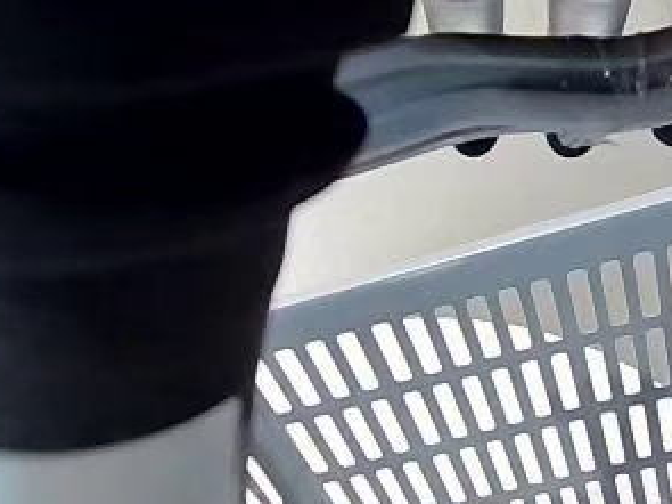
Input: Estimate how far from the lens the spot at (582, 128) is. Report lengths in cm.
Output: 9 centimetres.
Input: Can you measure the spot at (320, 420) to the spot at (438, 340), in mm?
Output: I get 74 millimetres.
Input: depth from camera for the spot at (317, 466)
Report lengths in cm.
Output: It's 35 centimetres away.
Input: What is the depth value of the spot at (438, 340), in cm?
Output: The depth is 31 centimetres.
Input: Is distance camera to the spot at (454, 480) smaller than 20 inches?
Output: yes
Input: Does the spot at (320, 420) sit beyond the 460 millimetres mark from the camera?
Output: no
